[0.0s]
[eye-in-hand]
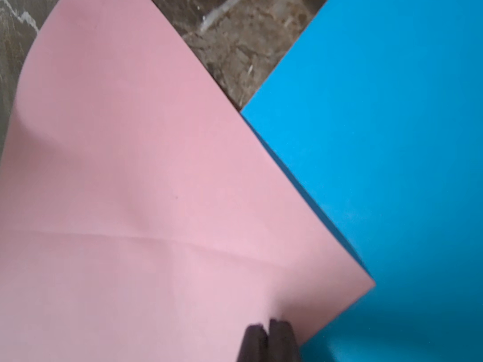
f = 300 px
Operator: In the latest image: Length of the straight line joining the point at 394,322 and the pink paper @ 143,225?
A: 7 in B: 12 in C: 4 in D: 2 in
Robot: C
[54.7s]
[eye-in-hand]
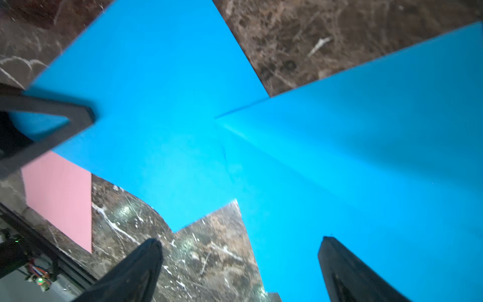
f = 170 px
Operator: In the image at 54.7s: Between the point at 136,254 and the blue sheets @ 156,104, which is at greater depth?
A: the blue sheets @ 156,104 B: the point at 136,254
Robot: A
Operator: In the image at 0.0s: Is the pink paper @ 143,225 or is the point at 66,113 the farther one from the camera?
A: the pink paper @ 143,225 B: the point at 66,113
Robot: B
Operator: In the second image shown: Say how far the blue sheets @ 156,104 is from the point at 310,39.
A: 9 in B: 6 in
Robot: B
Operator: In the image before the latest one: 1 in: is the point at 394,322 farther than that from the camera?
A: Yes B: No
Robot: A
